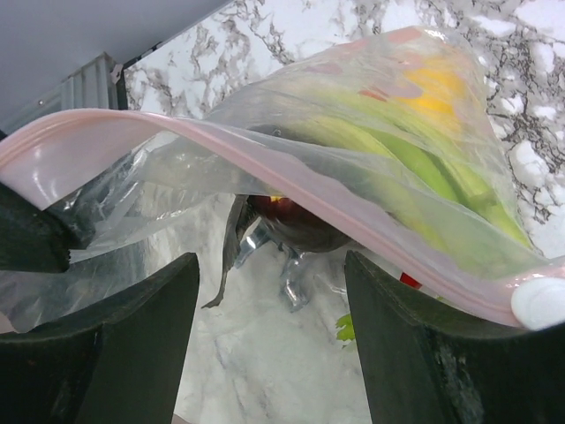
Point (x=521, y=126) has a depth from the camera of 11.0 in.
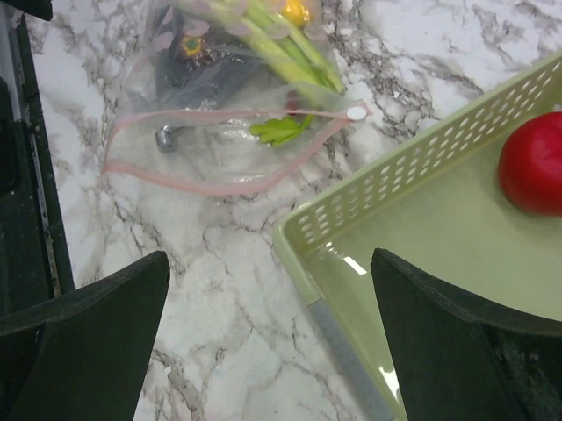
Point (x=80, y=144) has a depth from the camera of 17.0 in.
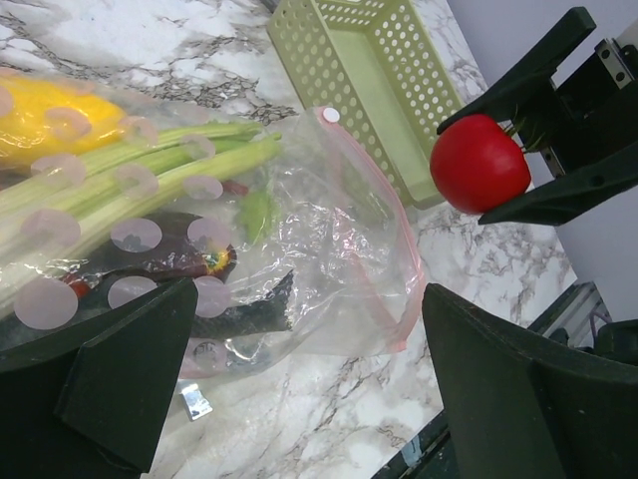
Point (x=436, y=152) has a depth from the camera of 12.2 in.
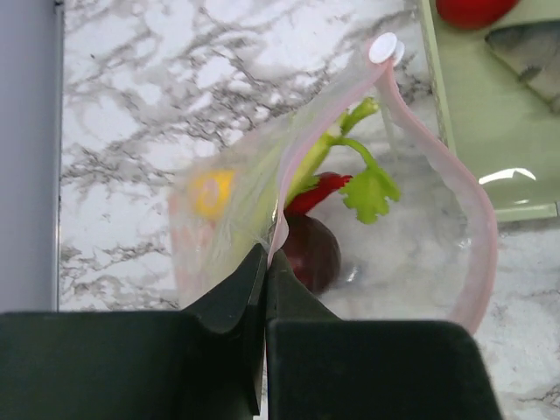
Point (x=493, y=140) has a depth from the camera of 13.4 in.
